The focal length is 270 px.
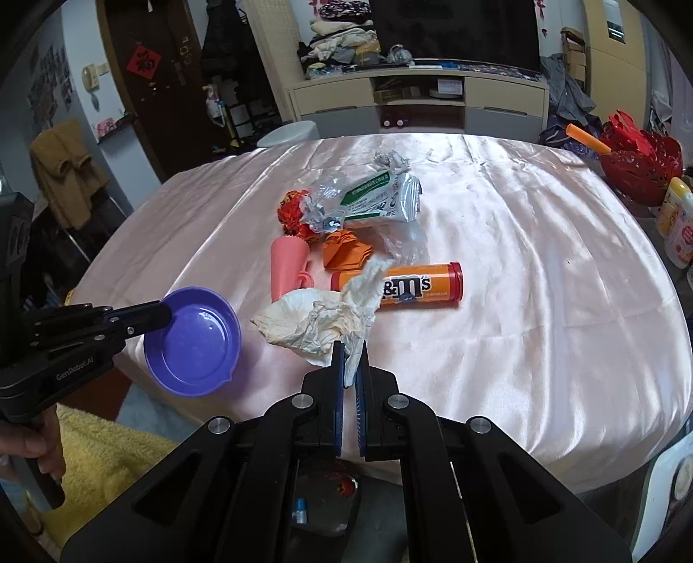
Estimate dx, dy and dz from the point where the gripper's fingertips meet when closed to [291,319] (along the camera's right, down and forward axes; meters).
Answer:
(-0.029, -0.019, 0.004)

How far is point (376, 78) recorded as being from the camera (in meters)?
1.162

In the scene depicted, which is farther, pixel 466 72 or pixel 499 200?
pixel 466 72

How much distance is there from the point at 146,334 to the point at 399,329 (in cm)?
18.6

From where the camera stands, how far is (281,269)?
8.38 inches

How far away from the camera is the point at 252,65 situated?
1353 millimetres

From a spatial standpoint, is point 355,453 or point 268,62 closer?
point 355,453

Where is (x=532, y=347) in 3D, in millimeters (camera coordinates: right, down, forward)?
(134, 44, 153)

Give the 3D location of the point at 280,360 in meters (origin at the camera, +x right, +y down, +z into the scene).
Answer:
(-0.049, 0.057, 0.191)

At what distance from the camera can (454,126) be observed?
49.77 inches

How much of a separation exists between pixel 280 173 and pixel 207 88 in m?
2.046

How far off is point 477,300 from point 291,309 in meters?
0.142

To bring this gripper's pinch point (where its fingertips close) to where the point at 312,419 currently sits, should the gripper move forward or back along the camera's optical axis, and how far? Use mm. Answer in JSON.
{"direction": "back", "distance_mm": 56}

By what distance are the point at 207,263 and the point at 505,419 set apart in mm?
327

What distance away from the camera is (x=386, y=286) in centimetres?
18.9

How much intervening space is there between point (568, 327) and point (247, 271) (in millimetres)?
303

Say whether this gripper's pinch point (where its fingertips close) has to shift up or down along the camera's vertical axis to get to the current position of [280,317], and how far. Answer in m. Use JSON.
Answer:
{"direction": "up", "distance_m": 0.020}

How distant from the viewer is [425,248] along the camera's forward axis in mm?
235

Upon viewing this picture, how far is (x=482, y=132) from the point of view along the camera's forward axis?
1.146 meters

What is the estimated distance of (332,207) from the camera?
23.3 centimetres

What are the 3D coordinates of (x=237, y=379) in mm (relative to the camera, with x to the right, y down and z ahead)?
(-84, 72, 186)

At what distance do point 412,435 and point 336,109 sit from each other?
162.3 centimetres

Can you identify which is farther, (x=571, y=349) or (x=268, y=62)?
(x=268, y=62)

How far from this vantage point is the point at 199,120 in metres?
1.710

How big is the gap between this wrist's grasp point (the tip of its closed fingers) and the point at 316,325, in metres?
0.023

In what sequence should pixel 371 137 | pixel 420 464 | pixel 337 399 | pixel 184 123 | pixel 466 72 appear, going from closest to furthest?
pixel 420 464, pixel 337 399, pixel 371 137, pixel 466 72, pixel 184 123

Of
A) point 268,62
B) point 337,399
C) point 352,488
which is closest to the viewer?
point 337,399
